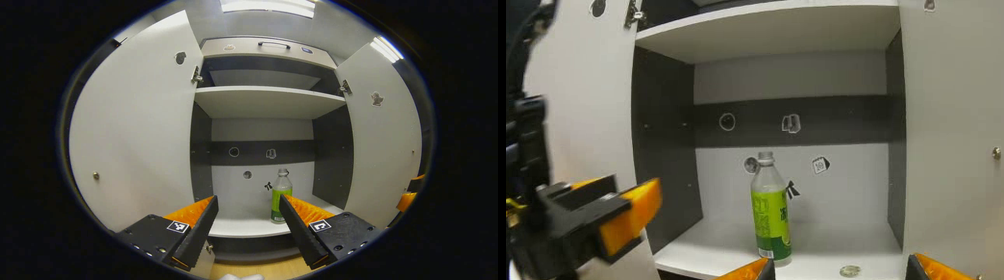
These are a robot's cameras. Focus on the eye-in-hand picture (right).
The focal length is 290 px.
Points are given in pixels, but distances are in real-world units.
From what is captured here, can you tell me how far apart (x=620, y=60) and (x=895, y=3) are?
16.82 inches

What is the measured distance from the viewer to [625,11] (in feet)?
1.330

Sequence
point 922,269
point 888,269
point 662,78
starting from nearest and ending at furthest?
point 922,269 → point 888,269 → point 662,78

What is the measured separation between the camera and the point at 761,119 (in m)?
0.652

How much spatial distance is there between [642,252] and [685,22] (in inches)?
16.58

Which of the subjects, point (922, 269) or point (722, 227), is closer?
point (922, 269)

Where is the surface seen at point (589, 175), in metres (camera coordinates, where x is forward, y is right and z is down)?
(0.351, -0.243, 0.048)

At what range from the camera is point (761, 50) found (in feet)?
1.912

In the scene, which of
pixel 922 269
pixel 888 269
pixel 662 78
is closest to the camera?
pixel 922 269

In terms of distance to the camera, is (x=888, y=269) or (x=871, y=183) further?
(x=871, y=183)

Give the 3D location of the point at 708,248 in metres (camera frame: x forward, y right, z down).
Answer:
(0.505, -0.098, 0.223)

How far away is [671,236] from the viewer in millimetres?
542

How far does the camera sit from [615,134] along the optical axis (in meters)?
0.416

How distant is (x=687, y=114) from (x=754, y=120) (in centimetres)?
15.9

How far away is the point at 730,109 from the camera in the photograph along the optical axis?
67.1 cm

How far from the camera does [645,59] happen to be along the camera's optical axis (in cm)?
49.3

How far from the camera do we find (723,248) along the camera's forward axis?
1.658ft

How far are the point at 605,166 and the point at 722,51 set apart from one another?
0.345 m

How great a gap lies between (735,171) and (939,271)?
1.947 feet

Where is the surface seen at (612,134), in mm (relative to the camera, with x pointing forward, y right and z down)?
(409, -229, -15)

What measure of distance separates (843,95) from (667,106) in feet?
1.224

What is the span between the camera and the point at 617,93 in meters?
0.422

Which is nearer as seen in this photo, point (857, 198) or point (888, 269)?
point (888, 269)
